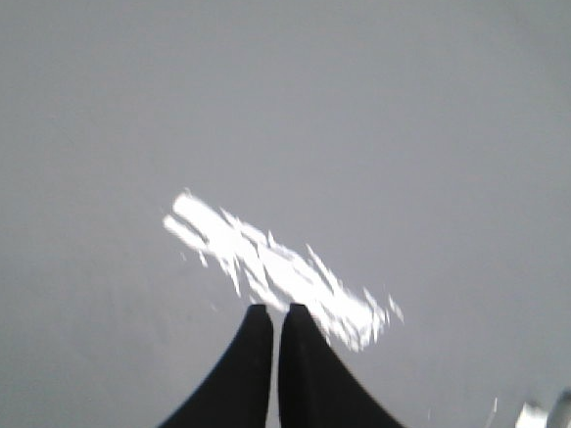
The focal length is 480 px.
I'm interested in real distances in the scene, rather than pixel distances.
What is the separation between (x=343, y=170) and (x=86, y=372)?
17.1 centimetres

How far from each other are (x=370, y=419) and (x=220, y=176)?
0.19 metres

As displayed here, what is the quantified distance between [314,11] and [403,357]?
22.2cm

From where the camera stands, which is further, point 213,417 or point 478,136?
point 478,136

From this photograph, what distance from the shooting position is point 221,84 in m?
0.27

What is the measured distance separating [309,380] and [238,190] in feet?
0.57

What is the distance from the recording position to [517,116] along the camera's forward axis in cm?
37.9

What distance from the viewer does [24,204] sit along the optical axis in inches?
7.98

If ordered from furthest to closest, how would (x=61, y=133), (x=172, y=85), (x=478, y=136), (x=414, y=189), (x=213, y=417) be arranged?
(x=478, y=136) > (x=414, y=189) > (x=172, y=85) > (x=61, y=133) > (x=213, y=417)

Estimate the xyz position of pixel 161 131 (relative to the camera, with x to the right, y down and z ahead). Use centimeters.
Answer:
(-6.2, -4.1, 23.8)

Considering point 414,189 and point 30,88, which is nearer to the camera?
point 30,88

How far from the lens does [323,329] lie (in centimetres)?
25.0

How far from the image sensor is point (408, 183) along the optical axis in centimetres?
31.1

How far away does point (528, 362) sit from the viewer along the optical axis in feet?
1.04

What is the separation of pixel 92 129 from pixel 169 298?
0.285ft

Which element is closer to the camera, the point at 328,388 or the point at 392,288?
the point at 328,388

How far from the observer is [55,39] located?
9.22 inches

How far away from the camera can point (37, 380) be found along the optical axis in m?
0.19

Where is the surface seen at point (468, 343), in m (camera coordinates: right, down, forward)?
(0.110, 0.077, 0.295)

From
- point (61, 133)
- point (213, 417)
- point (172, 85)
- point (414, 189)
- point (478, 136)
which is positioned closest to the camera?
point (213, 417)

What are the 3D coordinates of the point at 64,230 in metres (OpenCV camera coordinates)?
(-0.095, 0.007, 0.207)

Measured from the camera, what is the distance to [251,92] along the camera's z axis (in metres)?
0.27

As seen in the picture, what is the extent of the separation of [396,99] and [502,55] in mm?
122
